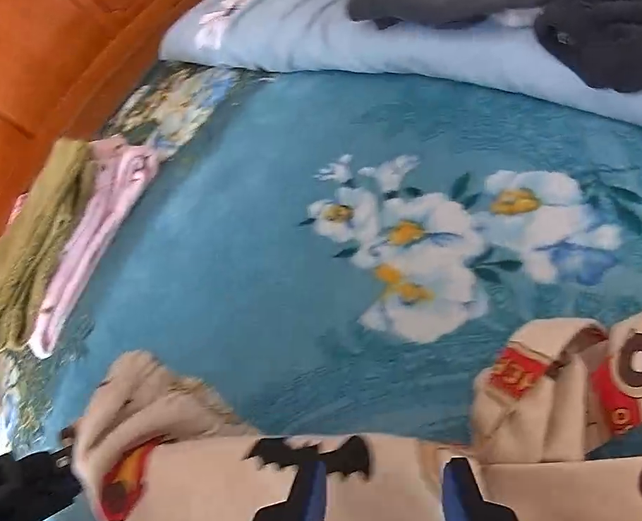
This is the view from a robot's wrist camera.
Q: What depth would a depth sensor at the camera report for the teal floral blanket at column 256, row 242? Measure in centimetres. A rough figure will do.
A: 36 centimeters
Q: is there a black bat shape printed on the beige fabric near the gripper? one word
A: Yes
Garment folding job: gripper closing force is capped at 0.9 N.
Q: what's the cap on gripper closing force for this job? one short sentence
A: The gripper closing force is capped at 0.9 N.
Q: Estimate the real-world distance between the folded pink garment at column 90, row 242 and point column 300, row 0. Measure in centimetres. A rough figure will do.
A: 39 centimeters
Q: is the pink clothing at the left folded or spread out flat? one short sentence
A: The pink clothing is folded.
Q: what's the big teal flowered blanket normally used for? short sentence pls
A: It is normally used to cover a bed and keep people warm.
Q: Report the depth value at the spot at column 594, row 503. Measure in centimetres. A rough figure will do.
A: 12 centimeters
